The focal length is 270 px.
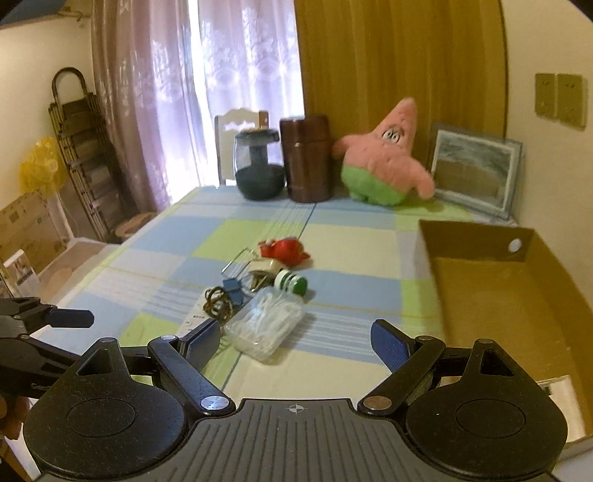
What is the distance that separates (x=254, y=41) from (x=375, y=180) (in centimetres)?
125.9

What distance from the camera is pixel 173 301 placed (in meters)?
0.37

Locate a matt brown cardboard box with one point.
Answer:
(519, 304)

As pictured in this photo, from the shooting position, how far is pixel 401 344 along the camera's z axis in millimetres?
96

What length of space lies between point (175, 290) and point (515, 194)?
27.88 inches

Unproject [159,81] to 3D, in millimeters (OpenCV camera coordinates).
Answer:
(-882, -1134, 1389)

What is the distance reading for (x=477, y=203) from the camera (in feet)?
1.62

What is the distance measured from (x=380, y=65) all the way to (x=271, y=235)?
0.45 metres

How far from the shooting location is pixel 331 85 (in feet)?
1.80

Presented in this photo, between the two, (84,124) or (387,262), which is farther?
(84,124)

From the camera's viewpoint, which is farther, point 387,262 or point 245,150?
point 245,150

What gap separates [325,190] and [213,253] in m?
0.29

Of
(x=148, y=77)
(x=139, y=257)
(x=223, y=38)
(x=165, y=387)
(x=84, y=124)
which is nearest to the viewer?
(x=165, y=387)

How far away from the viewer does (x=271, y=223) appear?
0.55 m

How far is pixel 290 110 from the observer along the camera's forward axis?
1.39m

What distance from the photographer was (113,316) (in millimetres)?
345

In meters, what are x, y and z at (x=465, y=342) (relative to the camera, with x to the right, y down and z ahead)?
(0.191, 0.096, 0.257)

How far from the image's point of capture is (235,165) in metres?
0.65
